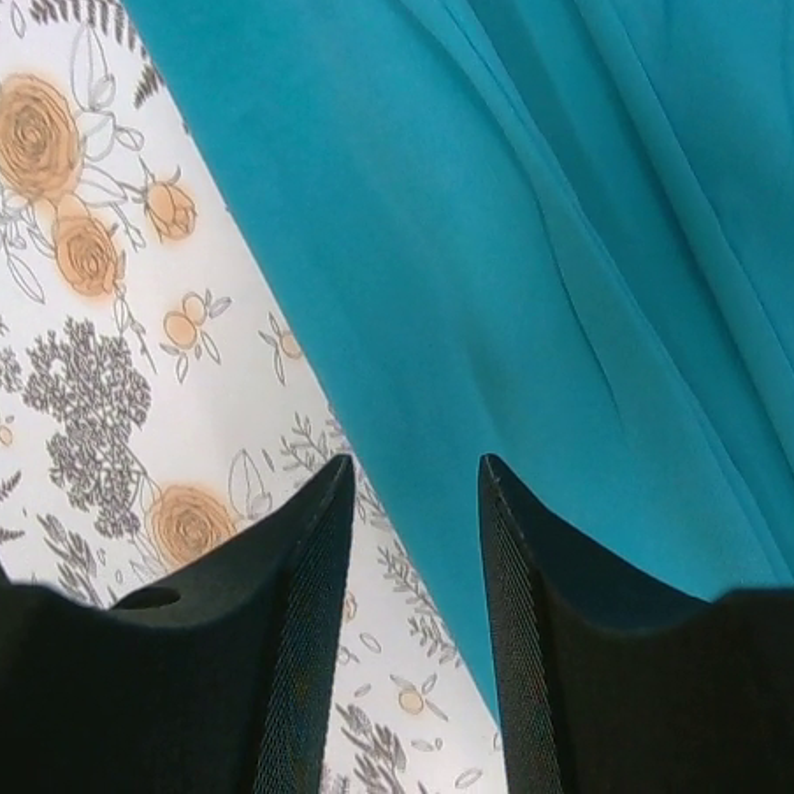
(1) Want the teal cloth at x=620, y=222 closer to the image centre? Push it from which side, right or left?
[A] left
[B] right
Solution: B
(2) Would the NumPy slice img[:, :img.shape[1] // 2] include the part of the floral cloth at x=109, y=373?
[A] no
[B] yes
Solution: B
